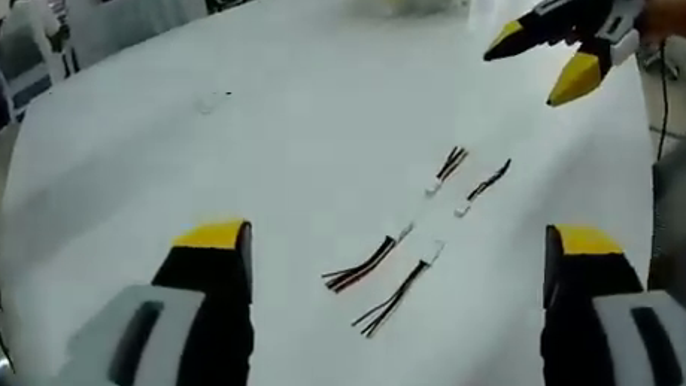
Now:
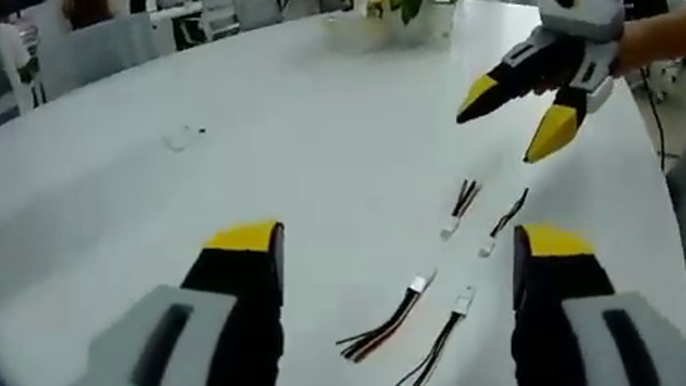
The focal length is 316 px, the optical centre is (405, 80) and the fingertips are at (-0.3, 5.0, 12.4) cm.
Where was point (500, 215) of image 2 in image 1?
[479, 181]
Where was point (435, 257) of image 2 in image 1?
[415, 212]
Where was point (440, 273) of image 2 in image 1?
[417, 226]
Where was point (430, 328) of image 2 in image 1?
[399, 272]
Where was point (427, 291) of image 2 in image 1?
[403, 240]
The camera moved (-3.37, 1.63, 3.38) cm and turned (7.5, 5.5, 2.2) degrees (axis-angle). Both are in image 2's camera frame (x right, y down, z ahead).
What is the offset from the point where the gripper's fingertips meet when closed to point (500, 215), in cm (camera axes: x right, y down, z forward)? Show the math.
In image 1: (479, 181)
Lens distortion: too large to triangulate
Estimated depth ≈ 25.8 cm
Right of the camera ≈ 8.5 cm
Down from the camera ≈ 12.2 cm
From the fingertips = (right, down, depth) - fingertips = (8.5, 12.2, 25.8) - (-0.3, 5.0, 12.4) = (8.8, 7.2, 13.4) cm
If I closed now, would that point be between the fingertips? no
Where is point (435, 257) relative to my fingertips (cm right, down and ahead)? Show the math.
In image 1: (415, 212)
Lens distortion: large, but it has little effect on this depth
With the camera's turn undone = (415, 212) rotated by (-7.5, -5.5, -2.2) degrees = (390, 264)
Parallax in x = 390 - 435 = -45 px
Pixels from centre = 390 - 405 = -15 px
Depth = (focal length × move right - pixels from centre × move ahead) / parallax = (316 × (-3.37) - (-15) × 3.38) / (-45) = (-1064.92 - (-50.7)) / (-45) = -1014.22 / (-45) = 22.5 cm
Right of the camera ≈ 2.4 cm
Down from the camera ≈ 14.3 cm
From the fingertips = (right, down, depth) - fingertips = (2.4, 14.3, 22.5) - (-0.3, 5.0, 12.4) = (2.7, 9.3, 10.1) cm
If I closed now, would that point be between the fingertips? no
